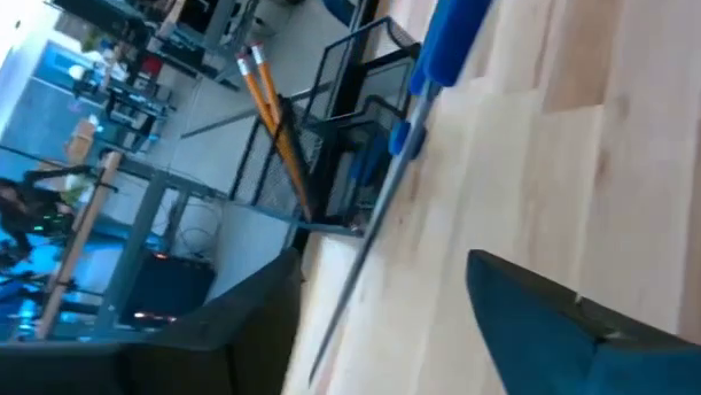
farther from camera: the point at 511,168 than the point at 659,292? Yes
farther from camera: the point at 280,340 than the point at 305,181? No
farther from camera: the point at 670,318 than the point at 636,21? No
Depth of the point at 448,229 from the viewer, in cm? From the lens, the point at 448,229 is about 28.2 centimetres away.
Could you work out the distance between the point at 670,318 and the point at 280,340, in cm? Between the point at 670,318 and the point at 280,340, the distance is 18.8 centimetres.
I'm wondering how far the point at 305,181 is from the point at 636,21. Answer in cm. A string stretched from the point at 636,21 to the point at 305,181 would measure 27.9 centimetres.
